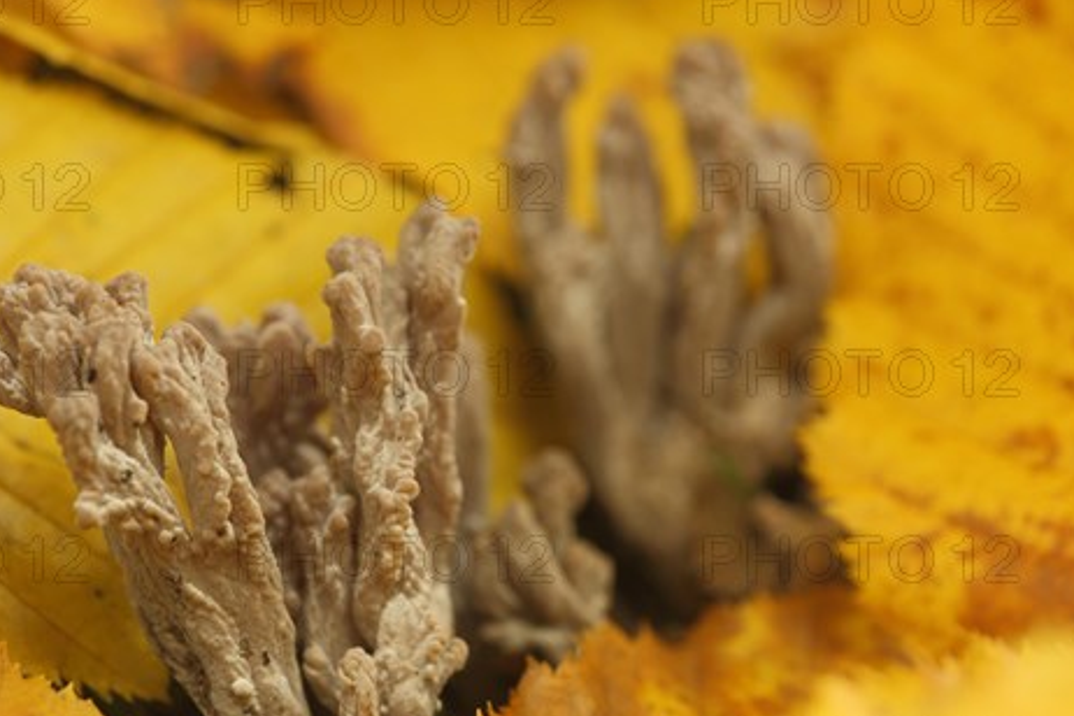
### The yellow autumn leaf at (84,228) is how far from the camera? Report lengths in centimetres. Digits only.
21

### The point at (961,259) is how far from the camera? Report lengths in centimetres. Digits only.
22

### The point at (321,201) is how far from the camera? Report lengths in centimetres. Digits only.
23

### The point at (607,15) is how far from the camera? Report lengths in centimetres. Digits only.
26

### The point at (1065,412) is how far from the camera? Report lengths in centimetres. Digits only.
21

